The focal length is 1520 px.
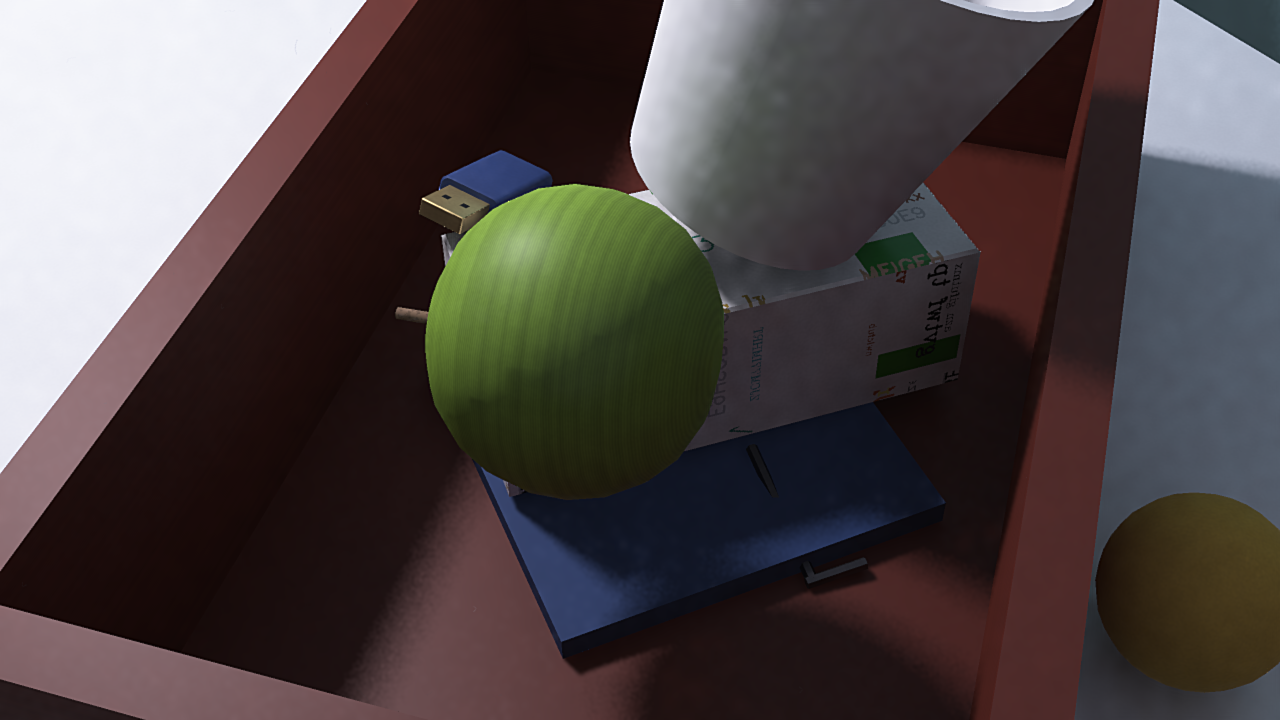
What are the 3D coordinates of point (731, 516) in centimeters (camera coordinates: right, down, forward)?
(2.2, 3.7, 36.1)

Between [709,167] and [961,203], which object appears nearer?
[709,167]

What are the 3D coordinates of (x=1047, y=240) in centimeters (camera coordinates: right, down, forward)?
(11.8, -3.4, 43.8)

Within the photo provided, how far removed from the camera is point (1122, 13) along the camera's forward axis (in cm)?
39.1

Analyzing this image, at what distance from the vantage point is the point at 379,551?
1.193 feet

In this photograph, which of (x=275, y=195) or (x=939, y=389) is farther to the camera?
(x=939, y=389)

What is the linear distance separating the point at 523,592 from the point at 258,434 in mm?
74

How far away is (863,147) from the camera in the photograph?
31.1cm

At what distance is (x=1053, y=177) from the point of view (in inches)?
18.03

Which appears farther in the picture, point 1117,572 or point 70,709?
point 1117,572

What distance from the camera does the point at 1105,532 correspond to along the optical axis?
0.368 meters

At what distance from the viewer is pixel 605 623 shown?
340 mm

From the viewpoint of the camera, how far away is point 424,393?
1.312 feet

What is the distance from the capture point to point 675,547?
355 millimetres

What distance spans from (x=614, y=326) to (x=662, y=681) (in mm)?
99

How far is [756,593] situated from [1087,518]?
3.84 inches

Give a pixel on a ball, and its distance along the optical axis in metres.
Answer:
(1193, 592), 0.310 metres

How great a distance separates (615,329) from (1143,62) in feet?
0.579
